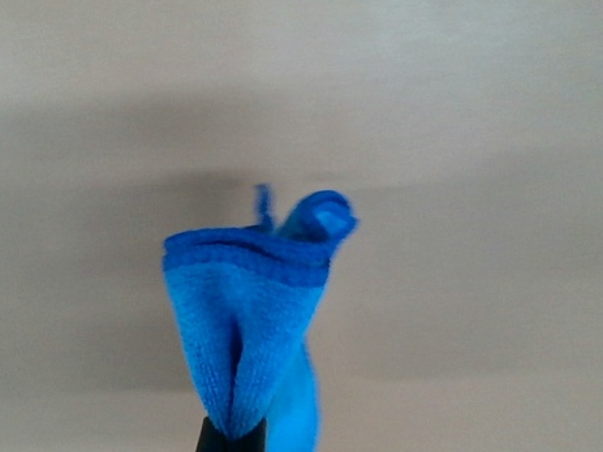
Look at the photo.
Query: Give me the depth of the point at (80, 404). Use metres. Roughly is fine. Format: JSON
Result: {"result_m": 0.38}
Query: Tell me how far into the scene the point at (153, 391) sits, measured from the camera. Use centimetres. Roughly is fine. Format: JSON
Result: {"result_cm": 37}
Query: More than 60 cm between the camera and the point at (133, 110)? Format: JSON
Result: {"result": false}
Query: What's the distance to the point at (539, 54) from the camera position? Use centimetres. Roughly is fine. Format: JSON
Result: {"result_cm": 32}
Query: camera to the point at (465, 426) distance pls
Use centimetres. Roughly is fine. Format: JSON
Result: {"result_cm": 38}
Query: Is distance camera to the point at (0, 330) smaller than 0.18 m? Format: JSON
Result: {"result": false}
